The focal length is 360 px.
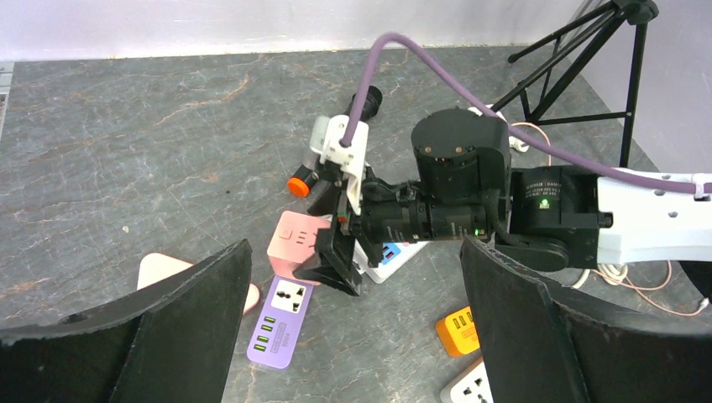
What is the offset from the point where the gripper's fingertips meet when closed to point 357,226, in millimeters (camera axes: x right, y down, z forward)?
(-2, 2, 168)

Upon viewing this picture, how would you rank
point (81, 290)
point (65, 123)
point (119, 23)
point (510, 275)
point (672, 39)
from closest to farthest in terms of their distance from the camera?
point (510, 275)
point (81, 290)
point (65, 123)
point (119, 23)
point (672, 39)

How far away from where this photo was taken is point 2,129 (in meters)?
0.50

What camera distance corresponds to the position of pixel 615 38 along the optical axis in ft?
2.65

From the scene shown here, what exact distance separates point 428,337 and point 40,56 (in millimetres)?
731

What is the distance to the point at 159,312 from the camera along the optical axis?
8.0cm

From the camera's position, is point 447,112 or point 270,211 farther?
point 270,211

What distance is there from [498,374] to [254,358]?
1.122ft

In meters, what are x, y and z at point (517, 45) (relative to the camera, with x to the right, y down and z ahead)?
(0.372, -0.377, 0.863)

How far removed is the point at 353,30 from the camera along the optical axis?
2.363 feet

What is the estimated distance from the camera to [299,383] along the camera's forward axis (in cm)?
41.3

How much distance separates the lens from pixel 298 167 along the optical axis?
0.56 m

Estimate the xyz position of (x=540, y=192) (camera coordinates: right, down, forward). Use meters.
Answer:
(0.140, -0.008, 0.284)

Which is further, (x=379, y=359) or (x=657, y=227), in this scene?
(x=379, y=359)

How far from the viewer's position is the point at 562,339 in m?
0.07

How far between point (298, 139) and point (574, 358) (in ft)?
1.82

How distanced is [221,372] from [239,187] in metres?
0.44

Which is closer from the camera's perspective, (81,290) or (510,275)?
(510,275)

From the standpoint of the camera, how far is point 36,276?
1.363 ft

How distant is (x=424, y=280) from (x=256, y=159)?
30.6 centimetres

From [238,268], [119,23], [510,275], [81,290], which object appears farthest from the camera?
[119,23]

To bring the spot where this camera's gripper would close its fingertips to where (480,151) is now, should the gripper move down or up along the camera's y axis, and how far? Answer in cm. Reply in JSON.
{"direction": "up", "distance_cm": 5.3}

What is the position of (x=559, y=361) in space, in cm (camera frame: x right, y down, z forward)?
(4.2, 3.3, 7.6)

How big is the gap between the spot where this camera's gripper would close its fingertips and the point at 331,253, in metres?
0.15

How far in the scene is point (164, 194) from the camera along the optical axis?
49.6 centimetres

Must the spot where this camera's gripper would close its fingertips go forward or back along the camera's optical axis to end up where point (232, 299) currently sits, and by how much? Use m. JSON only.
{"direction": "back", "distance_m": 0.024}

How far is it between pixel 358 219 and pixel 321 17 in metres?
0.52
